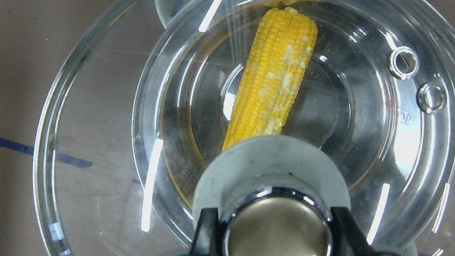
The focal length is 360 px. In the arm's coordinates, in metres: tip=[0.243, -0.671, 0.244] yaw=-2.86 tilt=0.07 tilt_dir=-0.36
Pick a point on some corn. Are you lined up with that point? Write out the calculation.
Corn: pixel (272, 80)
Going straight down, the gripper lands at: (273, 228)
Offset right in the image ≈ 0.001 m
Offset up in the image ≈ 0.061 m
Image right, in the arm's axes = (cos(yaw), sin(yaw)) = (cos(-2.86), sin(-2.86)) = (-0.961, -0.278)
Image up, in the arm's axes = (-sin(yaw), cos(yaw)) = (0.278, -0.961)
Move = offset right × image right + offset up × image up = 0.001 × (-0.961, -0.278) + 0.061 × (0.278, -0.961) = (0.016, -0.059) m
Target = tip + move = (0.243, -0.671) + (0.016, -0.059) = (0.259, -0.730) m
Length of the move = √(0.016² + (-0.059)²) = 0.061 m
Lined up (within 0.02 m)? 0.061 ≥ 0.02, so no
